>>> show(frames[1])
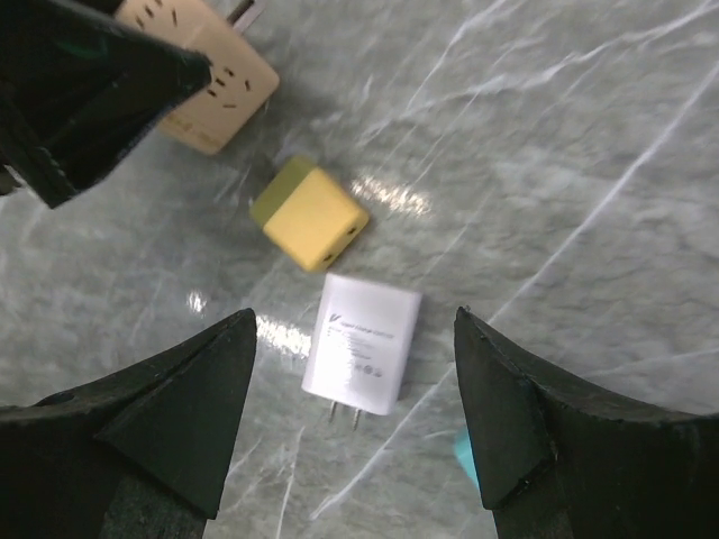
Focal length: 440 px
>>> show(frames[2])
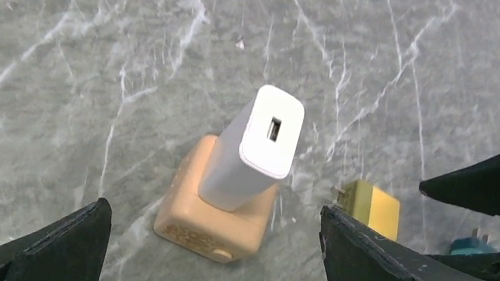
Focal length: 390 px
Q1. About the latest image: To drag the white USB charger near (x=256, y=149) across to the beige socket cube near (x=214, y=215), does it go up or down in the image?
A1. Down.

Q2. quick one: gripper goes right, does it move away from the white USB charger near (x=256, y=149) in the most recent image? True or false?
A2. False.

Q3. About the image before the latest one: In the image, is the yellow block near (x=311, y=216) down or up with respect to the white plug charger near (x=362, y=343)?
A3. Up.

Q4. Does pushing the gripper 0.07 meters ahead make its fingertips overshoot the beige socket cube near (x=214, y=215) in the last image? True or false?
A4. True.

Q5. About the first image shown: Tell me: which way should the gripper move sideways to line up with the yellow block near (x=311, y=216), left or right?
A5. Left.

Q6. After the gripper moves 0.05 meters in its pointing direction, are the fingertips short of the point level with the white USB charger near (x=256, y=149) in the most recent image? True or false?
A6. False.

